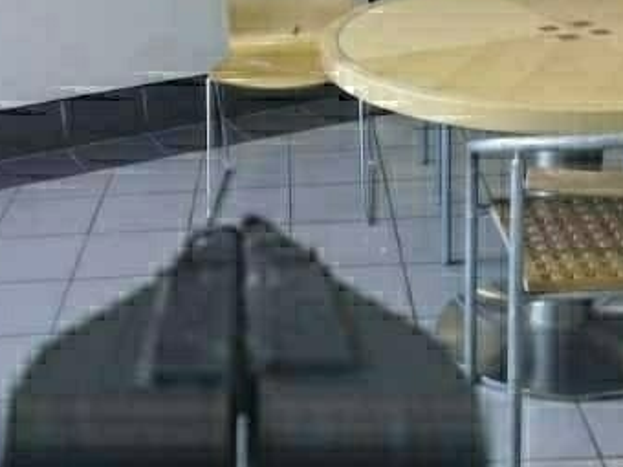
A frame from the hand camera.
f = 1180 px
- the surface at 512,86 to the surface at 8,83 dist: 1.96 metres
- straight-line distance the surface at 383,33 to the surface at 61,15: 1.49 metres
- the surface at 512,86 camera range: 1.87 metres
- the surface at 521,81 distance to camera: 1.90 metres
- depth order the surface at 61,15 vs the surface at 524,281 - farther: the surface at 61,15
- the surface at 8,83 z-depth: 3.41 metres
